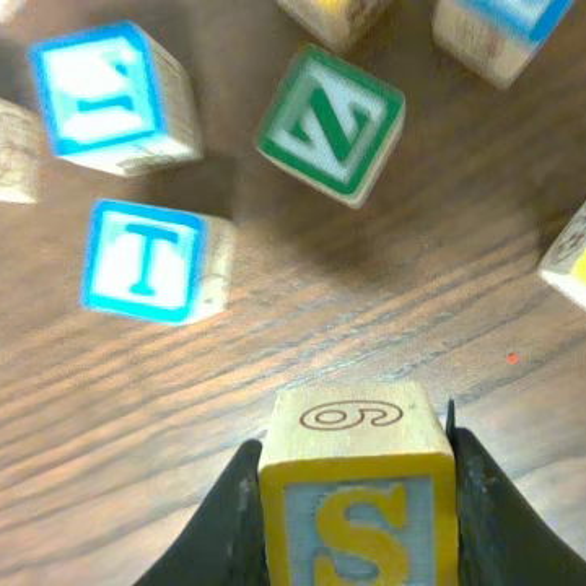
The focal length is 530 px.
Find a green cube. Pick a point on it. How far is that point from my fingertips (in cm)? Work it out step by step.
Where the fingertips would meet: at (343, 484), depth ≈ 9.5 cm
Green cube: at (334, 122), depth ≈ 13.5 cm
Forward = object depth - fingertip depth = 13.5 - 9.5 = 4.0 cm
Right of the fingertips ≈ -0.2 cm
Down from the fingertips ≈ -7.8 cm
Straight-line distance = √(forward² + right² + down²) = √(4.0² + (-0.2)² + (-7.8)²) = 8.8 cm
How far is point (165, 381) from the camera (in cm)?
17.5
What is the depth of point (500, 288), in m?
0.17
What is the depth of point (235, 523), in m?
0.07
